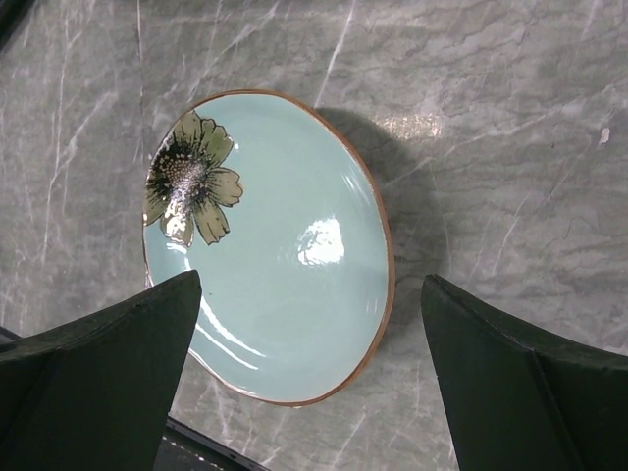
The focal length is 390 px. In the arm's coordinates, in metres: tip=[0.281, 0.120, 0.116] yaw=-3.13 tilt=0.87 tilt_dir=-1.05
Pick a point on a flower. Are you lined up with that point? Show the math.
Flower: at (186, 179)
Where the gripper would land, going straight down: (372, 254)
Offset right in the picture ≈ -0.144 m
Offset up in the picture ≈ 0.039 m
Picture right, in the arm's axes = (cos(yaw), sin(yaw)) = (cos(-3.13), sin(-3.13)) = (-1.000, -0.012)
Picture up, in the arm's axes = (-sin(yaw), cos(yaw)) = (0.012, -1.000)
Move = offset right · picture right + offset up · picture up = -0.144 · (-1.000, -0.012) + 0.039 · (0.012, -1.000) = (0.144, -0.037) m
New position = tip + move = (0.281, 0.120) + (0.144, -0.037) = (0.425, 0.083) m
Distance to move = √(0.144² + (-0.037)²) = 0.149 m
Lined up (within 0.02 m)? 0.149 ≥ 0.02, so no
